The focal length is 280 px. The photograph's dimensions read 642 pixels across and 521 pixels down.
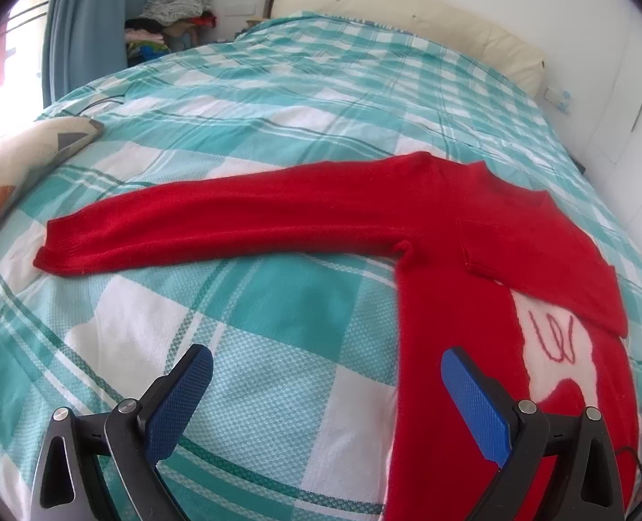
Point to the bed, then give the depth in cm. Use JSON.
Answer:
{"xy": [284, 120], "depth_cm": 34.0}

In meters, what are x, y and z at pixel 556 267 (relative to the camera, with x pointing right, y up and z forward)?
(0.264, -0.005, 0.227)

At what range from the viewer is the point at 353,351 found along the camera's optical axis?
6.04 inches

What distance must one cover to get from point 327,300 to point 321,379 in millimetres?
53

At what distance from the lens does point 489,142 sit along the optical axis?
495 mm

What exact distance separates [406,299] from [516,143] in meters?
0.694

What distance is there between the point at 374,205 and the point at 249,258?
0.398ft

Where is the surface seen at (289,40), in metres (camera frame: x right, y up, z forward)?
(-0.150, 1.031, 0.983)

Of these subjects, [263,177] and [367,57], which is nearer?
[263,177]

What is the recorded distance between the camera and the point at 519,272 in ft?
0.709

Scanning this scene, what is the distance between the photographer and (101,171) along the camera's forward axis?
0.787 feet

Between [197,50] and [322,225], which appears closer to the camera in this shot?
[322,225]

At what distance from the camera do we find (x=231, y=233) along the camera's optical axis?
18.8 cm

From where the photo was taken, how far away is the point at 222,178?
23.5 cm

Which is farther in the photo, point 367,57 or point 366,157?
point 367,57

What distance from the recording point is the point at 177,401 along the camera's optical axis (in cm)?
7.3

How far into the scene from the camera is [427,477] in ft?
0.333
